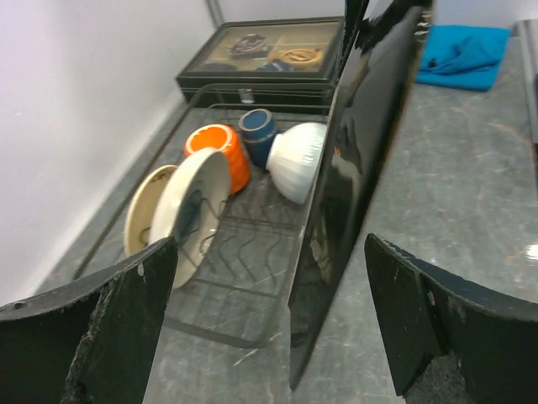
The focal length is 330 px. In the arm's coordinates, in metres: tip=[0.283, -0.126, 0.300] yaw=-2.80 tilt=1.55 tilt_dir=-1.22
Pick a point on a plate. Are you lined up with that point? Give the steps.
Plate: pixel (178, 209)
Going straight down, the gripper lands at: (340, 374)
Offset right in the image ≈ -0.131 m
Offset up in the image ≈ 0.127 m
Image right, in the arm's axes = (cos(yaw), sin(yaw)) = (cos(-2.80), sin(-2.80)) = (-0.942, -0.335)
Image up, in the arm's axes = (-sin(yaw), cos(yaw)) = (0.335, -0.942)
Move = offset right × image right + offset up × image up = -0.131 × (-0.942, -0.335) + 0.127 × (0.335, -0.942) = (0.166, -0.076) m
Goal = tip + move = (0.283, -0.126) + (0.166, -0.076) = (0.449, -0.202) m
Distance to move = √(0.166² + (-0.076)²) = 0.183 m
Lined up (within 0.02 m)? 0.183 ≥ 0.02, so no
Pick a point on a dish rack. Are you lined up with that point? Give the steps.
Dish rack: pixel (229, 303)
Going straight down, the gripper lands at: (340, 374)
Offset right in the image ≈ -0.140 m
Offset up in the image ≈ 0.094 m
Image right, in the arm's axes = (cos(yaw), sin(yaw)) = (cos(-2.80), sin(-2.80)) = (-0.942, -0.335)
Image up, in the arm's axes = (-sin(yaw), cos(yaw)) = (0.335, -0.942)
Move = offset right × image right + offset up × image up = -0.140 × (-0.942, -0.335) + 0.094 × (0.335, -0.942) = (0.163, -0.042) m
Goal = tip + move = (0.283, -0.126) + (0.163, -0.042) = (0.446, -0.168) m
Distance to move = √(0.163² + (-0.042)²) = 0.168 m
Lined up (within 0.02 m)? 0.168 ≥ 0.02, so no
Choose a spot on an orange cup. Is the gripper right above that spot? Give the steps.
Orange cup: pixel (219, 136)
Going straight down, the gripper lands at: (340, 374)
Offset right in the image ≈ -0.132 m
Offset up in the image ≈ 0.314 m
Image right, in the arm's axes = (cos(yaw), sin(yaw)) = (cos(-2.80), sin(-2.80)) = (-0.942, -0.335)
Image up, in the arm's axes = (-sin(yaw), cos(yaw)) = (0.335, -0.942)
Move = offset right × image right + offset up × image up = -0.132 × (-0.942, -0.335) + 0.314 × (0.335, -0.942) = (0.230, -0.252) m
Goal = tip + move = (0.283, -0.126) + (0.230, -0.252) = (0.513, -0.378) m
Distance to move = √(0.230² + (-0.252)²) = 0.341 m
Lined up (within 0.02 m)? 0.341 ≥ 0.02, so no
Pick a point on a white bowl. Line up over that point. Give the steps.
White bowl: pixel (296, 151)
Going straight down, the gripper lands at: (340, 374)
Offset right in the image ≈ -0.015 m
Offset up in the image ≈ 0.244 m
Image right, in the arm's axes = (cos(yaw), sin(yaw)) = (cos(-2.80), sin(-2.80)) = (-0.942, -0.335)
Image up, in the arm's axes = (-sin(yaw), cos(yaw)) = (0.335, -0.942)
Move = offset right × image right + offset up × image up = -0.015 × (-0.942, -0.335) + 0.244 × (0.335, -0.942) = (0.096, -0.225) m
Goal = tip + move = (0.283, -0.126) + (0.096, -0.225) = (0.379, -0.351) m
Distance to move = √(0.096² + (-0.225)²) = 0.245 m
Lined up to begin with (within 0.02 m)? 0.245 ≥ 0.02, so no
